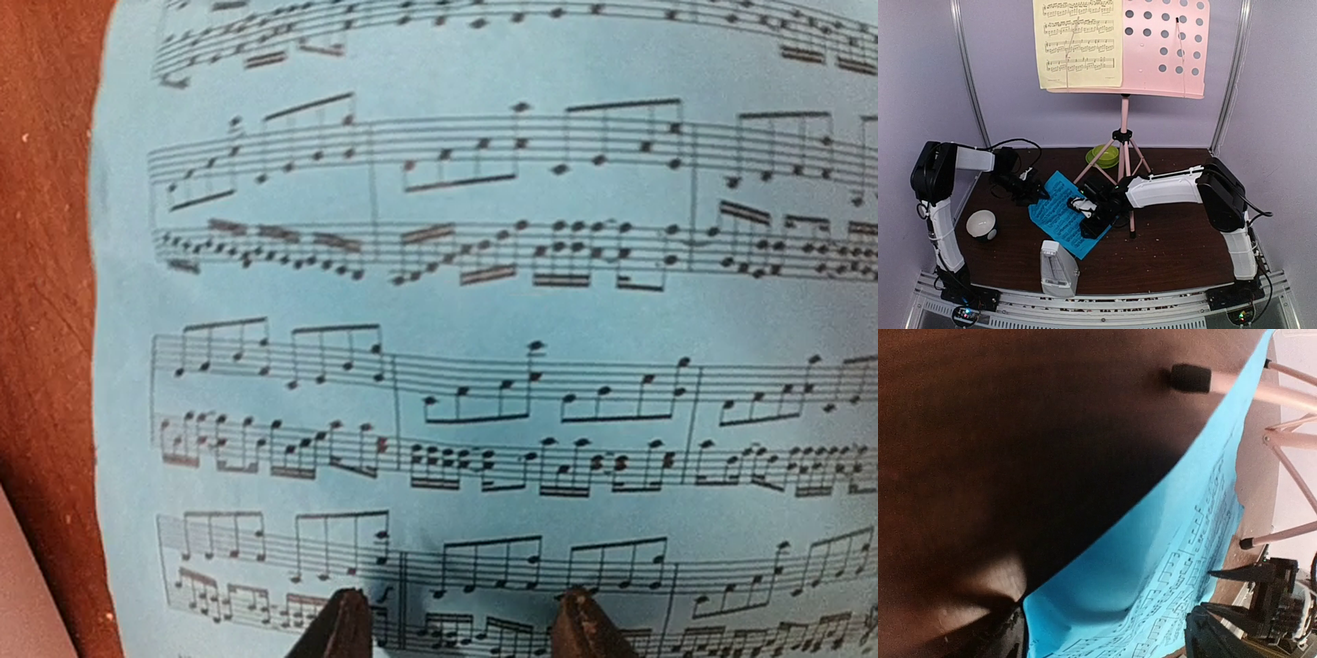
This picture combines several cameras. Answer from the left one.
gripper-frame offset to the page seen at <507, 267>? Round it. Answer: Right 1cm / up 6cm / forward 3cm.
